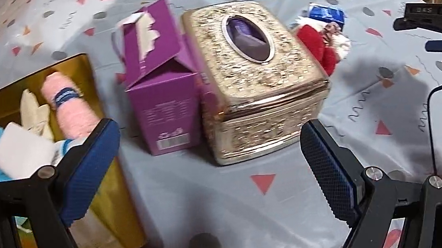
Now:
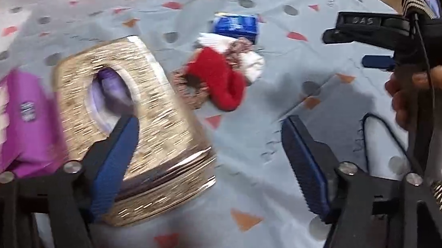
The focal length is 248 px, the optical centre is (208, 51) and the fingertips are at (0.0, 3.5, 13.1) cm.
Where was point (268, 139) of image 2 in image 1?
[353, 105]
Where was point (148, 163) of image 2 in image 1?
[283, 82]
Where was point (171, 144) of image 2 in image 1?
[299, 72]
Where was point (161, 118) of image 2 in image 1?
[291, 53]
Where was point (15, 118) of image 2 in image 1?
[167, 33]
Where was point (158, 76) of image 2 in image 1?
[283, 28]
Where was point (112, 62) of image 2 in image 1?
[241, 14]
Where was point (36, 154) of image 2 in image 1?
[187, 62]
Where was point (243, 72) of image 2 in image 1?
[334, 49]
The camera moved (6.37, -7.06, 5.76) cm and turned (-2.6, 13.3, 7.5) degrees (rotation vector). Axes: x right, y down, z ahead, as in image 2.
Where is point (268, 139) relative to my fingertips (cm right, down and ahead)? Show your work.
In image 1: (353, 105)
Lens distortion: large, but it mostly cancels out here
Corrected for the turn = (353, 105) rotated by (2.6, -13.3, -7.5) degrees = (288, 75)
Parallax in y = 75 - 139 = -64 px
Pixels from centre = 75 - 51 = 24 px
Depth = (focal length * move down - pixels from centre * move ahead) / parallax = (248 * (-7.06) - 24 * 5.76) / (-64) = (-1750.88 - 138.24) / (-64) = -1889.12 / (-64) = 29.5 cm
Right of the camera ~ 7.6 cm
Down from the camera ~ 11.2 cm
Offset = (right, down, depth) - fingertips = (7.6, 11.2, 29.5) - (0.0, 3.5, 13.1) = (7.6, 7.7, 16.4) cm
Is that point where the fingertips would close? no
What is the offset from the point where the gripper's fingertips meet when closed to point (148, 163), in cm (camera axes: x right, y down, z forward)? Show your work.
In image 1: (283, 82)
Lens distortion: too large to triangulate
Depth by eye ~ 16.7 cm
Right of the camera ~ -4.5 cm
Down from the camera ~ 8.4 cm
Offset = (right, down, depth) - fingertips = (-4.5, 8.4, 16.7) - (0.0, 3.5, 13.1) = (-4.5, 4.9, 3.6) cm
Is that point where the fingertips would close? no
